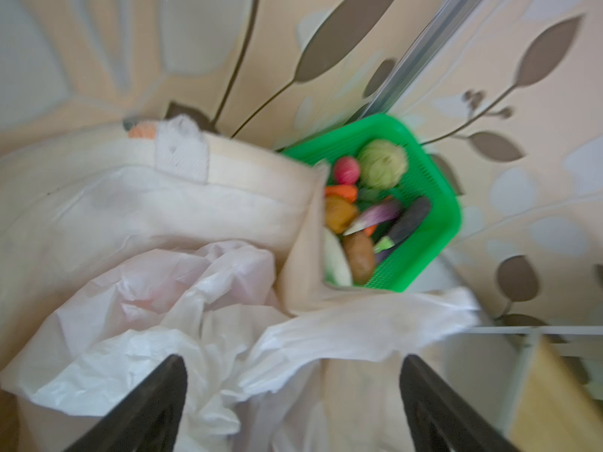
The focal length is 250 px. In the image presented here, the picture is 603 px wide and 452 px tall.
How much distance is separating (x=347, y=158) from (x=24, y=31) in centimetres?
44.8

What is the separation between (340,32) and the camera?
247 millimetres

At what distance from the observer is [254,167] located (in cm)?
17.7

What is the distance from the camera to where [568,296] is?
1.572 feet

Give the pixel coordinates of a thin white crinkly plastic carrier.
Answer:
(137, 352)

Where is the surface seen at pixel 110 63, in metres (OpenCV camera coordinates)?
(-0.096, -0.076, 0.124)

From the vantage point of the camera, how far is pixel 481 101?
1.409 feet

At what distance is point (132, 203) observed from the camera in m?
0.188

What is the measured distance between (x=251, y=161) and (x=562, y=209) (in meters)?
0.524

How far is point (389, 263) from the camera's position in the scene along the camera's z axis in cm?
44.8

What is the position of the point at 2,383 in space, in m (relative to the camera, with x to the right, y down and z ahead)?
(-0.183, 0.090, 0.148)

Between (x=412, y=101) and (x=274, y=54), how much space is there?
395 millimetres

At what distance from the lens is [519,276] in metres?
0.520

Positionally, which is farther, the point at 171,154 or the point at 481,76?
the point at 481,76

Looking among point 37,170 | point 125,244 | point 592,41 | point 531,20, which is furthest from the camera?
point 531,20

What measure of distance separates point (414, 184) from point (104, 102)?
535 mm

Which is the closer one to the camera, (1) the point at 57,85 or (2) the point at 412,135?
(1) the point at 57,85

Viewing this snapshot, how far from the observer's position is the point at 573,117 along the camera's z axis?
1.209ft
